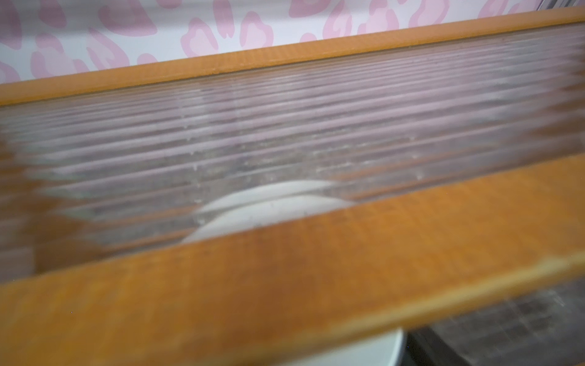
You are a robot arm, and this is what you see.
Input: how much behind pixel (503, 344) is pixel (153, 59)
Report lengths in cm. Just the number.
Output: 13.4
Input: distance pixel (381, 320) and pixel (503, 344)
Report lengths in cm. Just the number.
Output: 17.9
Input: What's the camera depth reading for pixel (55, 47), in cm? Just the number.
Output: 25.6
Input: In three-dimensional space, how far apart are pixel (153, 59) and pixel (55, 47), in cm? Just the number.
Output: 11.4
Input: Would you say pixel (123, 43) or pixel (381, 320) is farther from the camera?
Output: pixel (123, 43)
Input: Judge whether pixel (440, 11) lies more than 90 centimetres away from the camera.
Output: no
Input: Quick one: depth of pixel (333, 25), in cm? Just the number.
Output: 32.6
